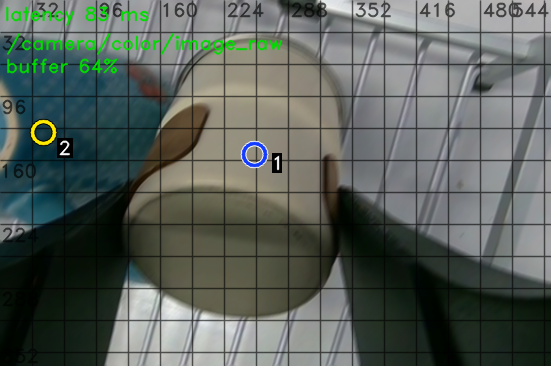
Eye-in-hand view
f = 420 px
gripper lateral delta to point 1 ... 7 mm to the right
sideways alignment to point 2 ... 60 mm to the left
